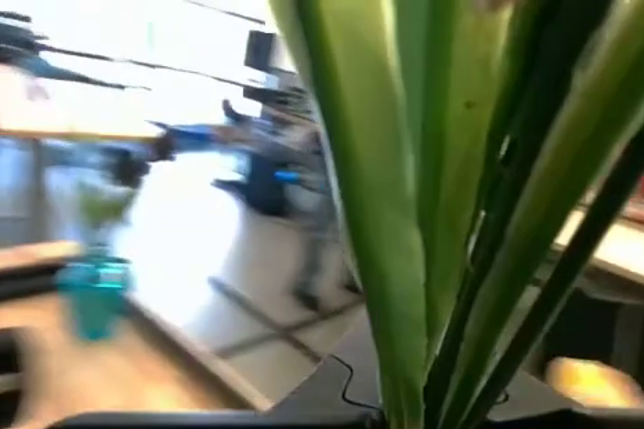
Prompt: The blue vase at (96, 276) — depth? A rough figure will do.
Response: Somewhere near 0.59 meters.

